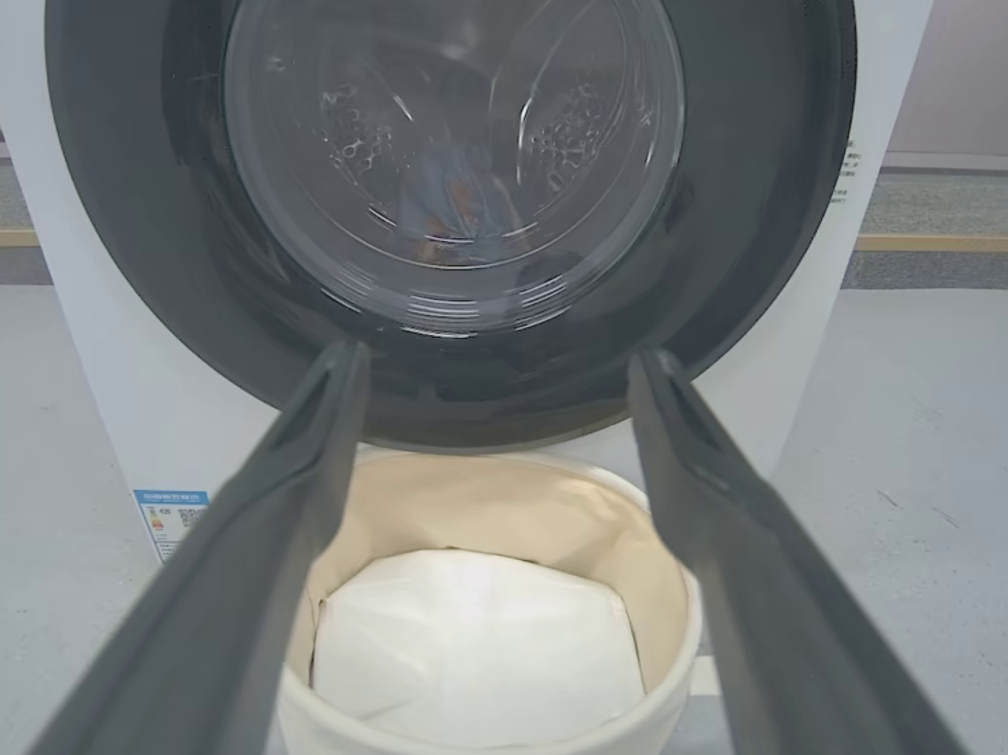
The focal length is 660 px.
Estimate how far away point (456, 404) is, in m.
0.489
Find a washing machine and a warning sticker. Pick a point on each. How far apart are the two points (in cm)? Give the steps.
Washing machine: pixel (447, 80), depth: about 43.5 cm
Warning sticker: pixel (172, 510), depth: about 58.6 cm
Difference in the image plane: about 43.0 cm
Depth difference = 58.6 - 43.5 = 15.1 cm
Distance = sqrt(difference in the image plane^2 + depth difference^2) = sqrt(43.0^2 + 15.1^2) = 45.6 cm
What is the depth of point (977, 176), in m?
1.465
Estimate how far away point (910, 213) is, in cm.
128.0
